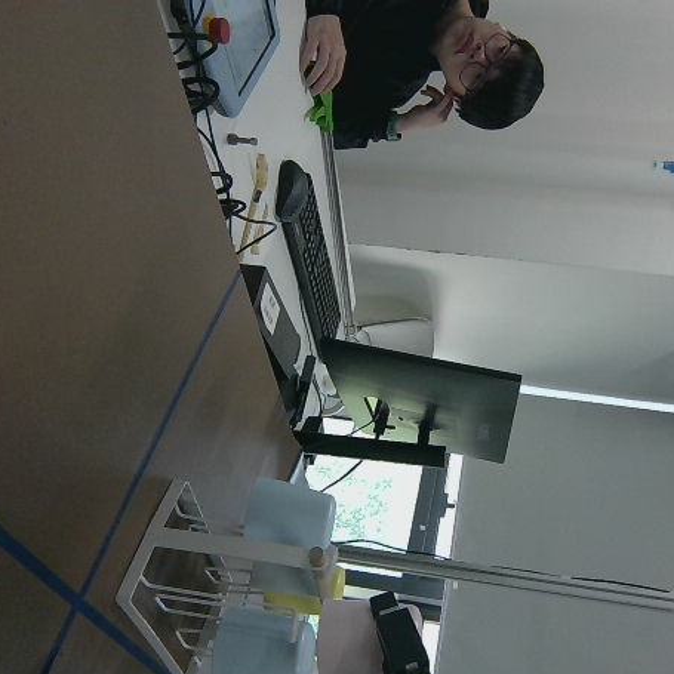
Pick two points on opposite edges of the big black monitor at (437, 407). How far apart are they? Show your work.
Physical size ~ 31.1 cm
Edges: (337, 387), (511, 422)
Apparent size = sqrt((511 - 337)**2 + (422 - 387)**2) = 177 px
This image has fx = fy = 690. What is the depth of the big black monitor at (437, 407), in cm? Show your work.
Distance = focal length * physical size / apparent size = 690 * 31.1 / 177 = 121.2 cm
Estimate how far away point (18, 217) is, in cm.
44.4
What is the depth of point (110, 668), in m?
0.623
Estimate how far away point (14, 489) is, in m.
0.470
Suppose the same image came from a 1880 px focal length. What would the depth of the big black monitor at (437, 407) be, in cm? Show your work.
Distance = focal length * physical size / apparent size = 1880 * 31.1 / 177 = 330.3 cm
